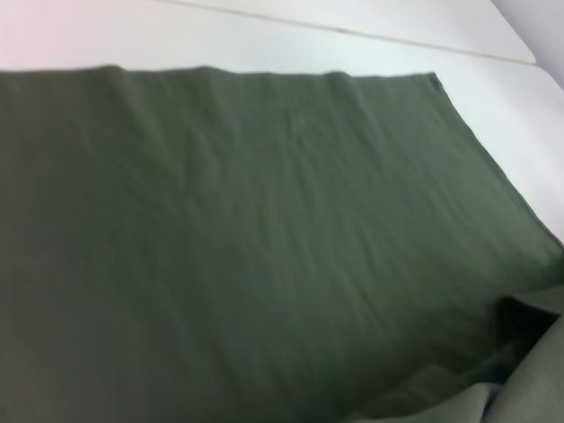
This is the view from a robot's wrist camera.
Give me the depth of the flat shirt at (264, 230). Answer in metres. 0.341 m
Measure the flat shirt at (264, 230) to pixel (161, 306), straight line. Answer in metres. 0.089 m
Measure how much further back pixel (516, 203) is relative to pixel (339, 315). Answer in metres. 0.209 m
